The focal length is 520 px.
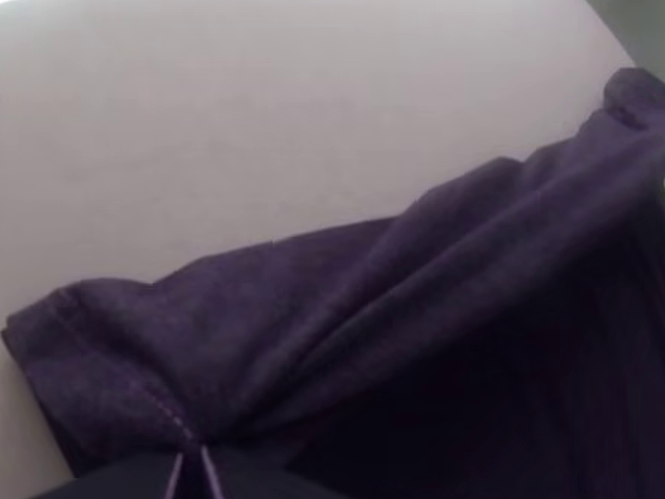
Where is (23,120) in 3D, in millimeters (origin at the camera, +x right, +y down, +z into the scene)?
(-147, -69, 217)

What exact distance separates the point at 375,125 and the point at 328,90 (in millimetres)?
36

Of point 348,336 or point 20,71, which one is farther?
point 20,71

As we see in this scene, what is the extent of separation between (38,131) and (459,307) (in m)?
0.21

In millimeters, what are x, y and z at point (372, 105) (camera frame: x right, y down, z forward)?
(30, -95, 336)

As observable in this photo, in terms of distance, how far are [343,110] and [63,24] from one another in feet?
0.58

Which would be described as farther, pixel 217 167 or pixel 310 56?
pixel 310 56

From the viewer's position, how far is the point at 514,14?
54.8 cm

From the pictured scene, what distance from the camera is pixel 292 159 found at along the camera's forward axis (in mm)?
283

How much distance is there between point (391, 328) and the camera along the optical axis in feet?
0.62

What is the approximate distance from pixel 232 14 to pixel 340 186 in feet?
0.46

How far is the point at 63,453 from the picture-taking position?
168 millimetres

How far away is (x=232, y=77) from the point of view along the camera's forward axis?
0.29 meters

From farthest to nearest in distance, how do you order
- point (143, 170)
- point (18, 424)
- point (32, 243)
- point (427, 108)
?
point (427, 108)
point (143, 170)
point (32, 243)
point (18, 424)

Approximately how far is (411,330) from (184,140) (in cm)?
14.9

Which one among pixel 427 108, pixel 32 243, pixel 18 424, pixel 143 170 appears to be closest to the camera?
pixel 18 424

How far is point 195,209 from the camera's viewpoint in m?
0.24

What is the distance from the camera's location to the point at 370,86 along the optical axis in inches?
13.56

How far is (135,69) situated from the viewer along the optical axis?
260mm

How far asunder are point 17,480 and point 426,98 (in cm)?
35.0

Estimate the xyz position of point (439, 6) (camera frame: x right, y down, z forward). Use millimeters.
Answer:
(115, -231, 454)

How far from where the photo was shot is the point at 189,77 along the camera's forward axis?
0.28 m
